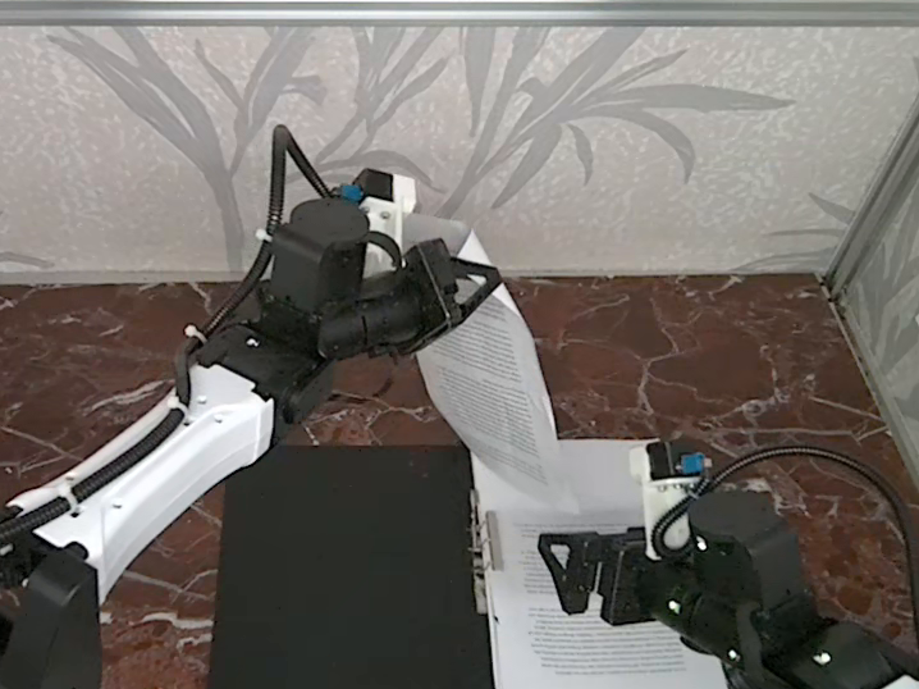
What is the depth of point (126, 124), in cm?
109.8
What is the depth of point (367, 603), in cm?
95.9
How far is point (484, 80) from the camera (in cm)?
106.2
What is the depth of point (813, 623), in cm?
64.2
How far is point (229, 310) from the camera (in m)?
0.69
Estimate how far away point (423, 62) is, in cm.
104.6
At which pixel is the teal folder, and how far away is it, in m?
(401, 629), 0.930 m
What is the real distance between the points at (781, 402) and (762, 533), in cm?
56.7
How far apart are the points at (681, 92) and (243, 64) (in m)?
0.50
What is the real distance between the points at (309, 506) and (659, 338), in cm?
50.0
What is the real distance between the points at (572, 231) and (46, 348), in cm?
69.1
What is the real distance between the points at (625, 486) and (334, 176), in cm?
50.2
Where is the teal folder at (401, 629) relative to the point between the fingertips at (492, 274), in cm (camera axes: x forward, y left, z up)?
12.1, 7.2, -33.9
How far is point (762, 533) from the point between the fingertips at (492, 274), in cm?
30.7
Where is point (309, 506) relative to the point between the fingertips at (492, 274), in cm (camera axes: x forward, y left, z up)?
20.7, 16.6, -23.1
